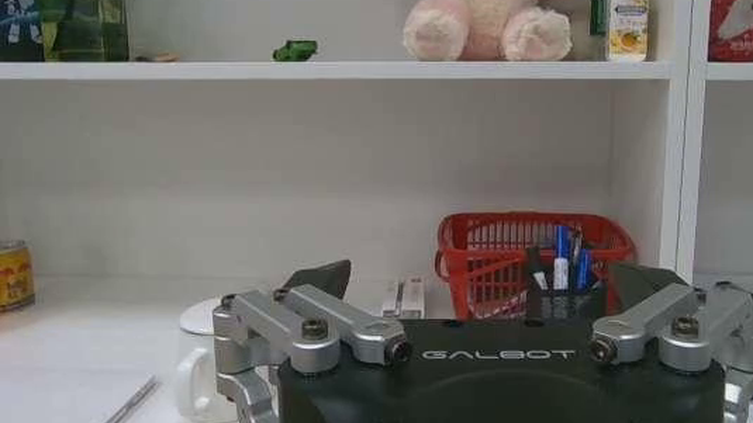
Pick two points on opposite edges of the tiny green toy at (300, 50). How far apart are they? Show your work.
Real span ≈ 5.9 cm
Endpoints: (275, 50), (317, 50)
Span in pixels = 317 − 275 = 42 px
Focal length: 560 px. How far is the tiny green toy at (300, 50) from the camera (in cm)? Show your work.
Distance = focal length × real span / span in pixels = 560 × 5.9 / 42 = 78.7 cm
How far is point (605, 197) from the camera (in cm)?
85.9
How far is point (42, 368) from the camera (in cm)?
63.2
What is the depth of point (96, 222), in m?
0.895
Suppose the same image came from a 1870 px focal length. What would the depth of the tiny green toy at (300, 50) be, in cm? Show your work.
Distance = focal length × real span / span in pixels = 1870 × 5.9 / 42 = 262.7 cm
